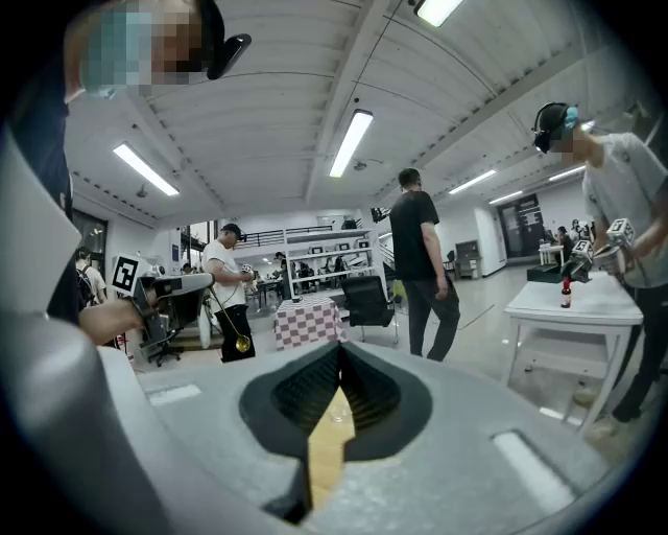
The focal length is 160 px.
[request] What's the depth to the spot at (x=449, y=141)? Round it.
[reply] About 1.87 m from the camera.
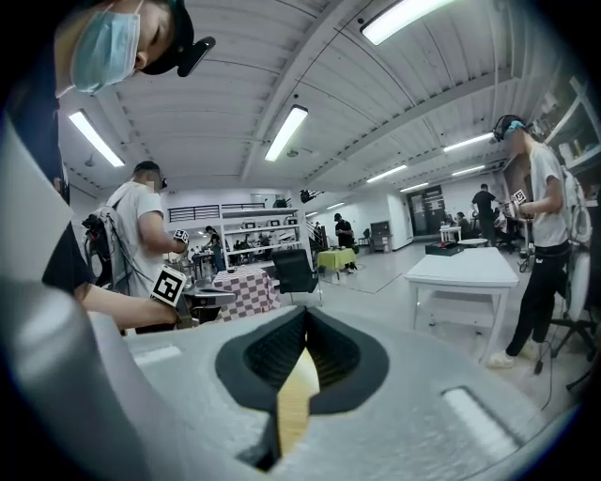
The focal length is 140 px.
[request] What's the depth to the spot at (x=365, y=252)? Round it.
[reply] About 5.73 m from the camera.
